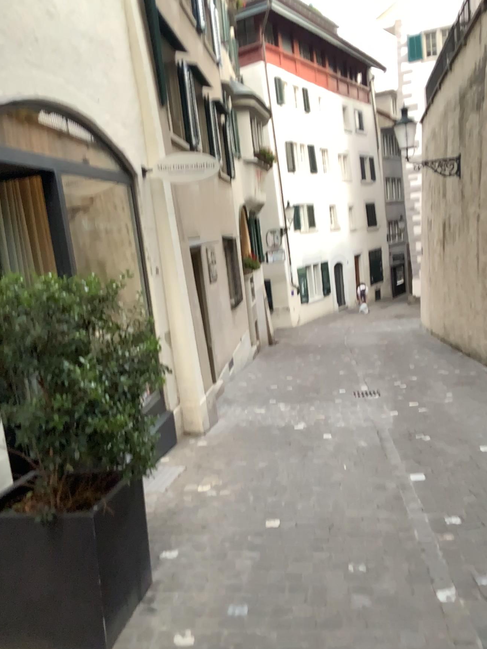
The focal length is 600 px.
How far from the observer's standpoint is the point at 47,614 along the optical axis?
2507 millimetres

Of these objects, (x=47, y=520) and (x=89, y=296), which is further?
(x=89, y=296)

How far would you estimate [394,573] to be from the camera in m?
2.99

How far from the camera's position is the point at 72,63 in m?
4.36

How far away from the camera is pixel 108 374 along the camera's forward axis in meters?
2.56

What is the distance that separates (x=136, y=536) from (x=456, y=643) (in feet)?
4.84

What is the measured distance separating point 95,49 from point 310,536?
13.3 ft

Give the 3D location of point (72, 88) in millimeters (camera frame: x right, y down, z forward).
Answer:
(-1219, -1681, 4293)

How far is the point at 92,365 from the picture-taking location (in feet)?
8.15

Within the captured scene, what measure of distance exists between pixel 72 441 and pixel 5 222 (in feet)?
8.49

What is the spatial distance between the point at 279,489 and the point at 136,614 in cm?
176

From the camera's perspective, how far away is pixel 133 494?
2.82 meters

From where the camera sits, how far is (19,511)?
8.35ft

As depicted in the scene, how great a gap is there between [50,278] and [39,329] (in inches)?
10.0

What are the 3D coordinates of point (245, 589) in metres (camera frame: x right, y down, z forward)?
(0.01, 1.31, 2.91)

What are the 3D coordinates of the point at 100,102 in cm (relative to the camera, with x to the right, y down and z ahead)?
(-115, -178, 482)

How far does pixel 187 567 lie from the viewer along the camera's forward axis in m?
3.19

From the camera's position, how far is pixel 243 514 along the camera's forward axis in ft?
12.7

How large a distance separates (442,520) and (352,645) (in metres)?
1.41
